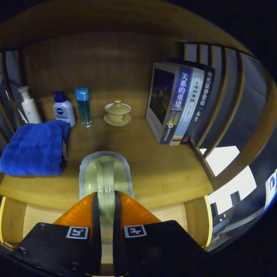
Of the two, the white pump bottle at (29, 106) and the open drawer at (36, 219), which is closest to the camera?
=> The open drawer.
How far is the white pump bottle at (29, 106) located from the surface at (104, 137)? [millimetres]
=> About 261 millimetres.
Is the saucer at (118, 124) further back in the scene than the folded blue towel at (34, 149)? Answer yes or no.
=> Yes.
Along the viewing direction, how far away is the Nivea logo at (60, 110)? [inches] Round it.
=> About 12 inches.
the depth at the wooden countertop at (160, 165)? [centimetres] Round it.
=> About 30 centimetres.
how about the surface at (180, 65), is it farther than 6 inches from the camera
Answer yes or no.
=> Yes.
